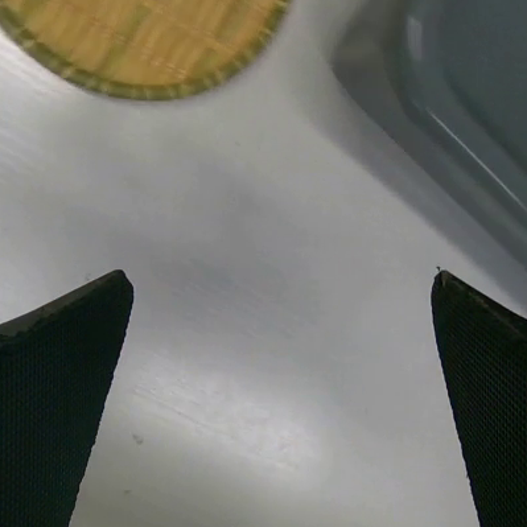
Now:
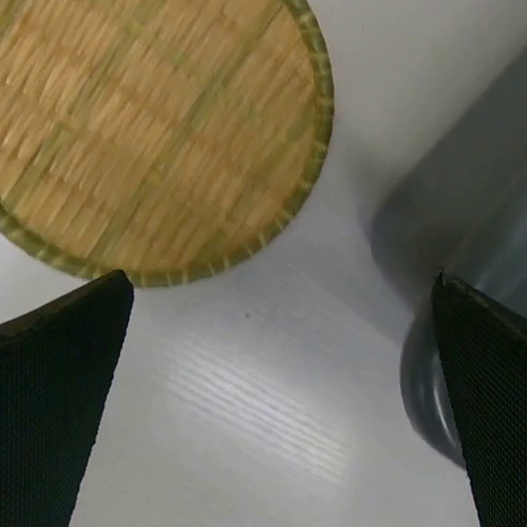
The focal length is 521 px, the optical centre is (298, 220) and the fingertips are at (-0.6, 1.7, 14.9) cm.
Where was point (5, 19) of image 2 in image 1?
out of view
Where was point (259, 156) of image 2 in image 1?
out of view
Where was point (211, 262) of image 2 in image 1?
[206, 76]
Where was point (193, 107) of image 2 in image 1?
out of view
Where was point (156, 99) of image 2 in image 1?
out of view
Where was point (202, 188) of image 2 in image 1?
[191, 10]
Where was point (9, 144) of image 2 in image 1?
out of view
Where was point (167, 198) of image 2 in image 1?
[161, 20]
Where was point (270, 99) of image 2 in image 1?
out of view
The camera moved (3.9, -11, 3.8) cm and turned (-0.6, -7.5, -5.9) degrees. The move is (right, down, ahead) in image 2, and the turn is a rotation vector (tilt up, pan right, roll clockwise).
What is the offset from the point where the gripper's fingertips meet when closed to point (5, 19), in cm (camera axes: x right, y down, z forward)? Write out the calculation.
In image 1: out of view, so can't triangulate
Depth ≈ 22.1 cm
Right of the camera ≈ -12.6 cm
Down from the camera ≈ -8.7 cm
Offset = (right, down, depth) - fingertips = (-12.6, -8.7, 22.1) - (-0.6, 1.7, 14.9) = (-12.0, -10.4, 7.2) cm
Is that point where the fingertips would close? no
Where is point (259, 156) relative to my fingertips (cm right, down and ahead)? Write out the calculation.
In image 1: out of view, so can't triangulate
Depth ≈ 26.2 cm
Right of the camera = (x - centre x) * depth / focal length = (259 - 298) * 26.2 / 521 = -2.0 cm
Down from the camera = (y - centre y) * depth / focal length = (156 - 220) * 26.2 / 521 = -3.2 cm
Offset = (right, down, depth) - fingertips = (-2.0, -3.2, 26.2) - (-0.6, 1.7, 14.9) = (-1.4, -4.9, 11.3) cm
Is that point where the fingertips would close? no
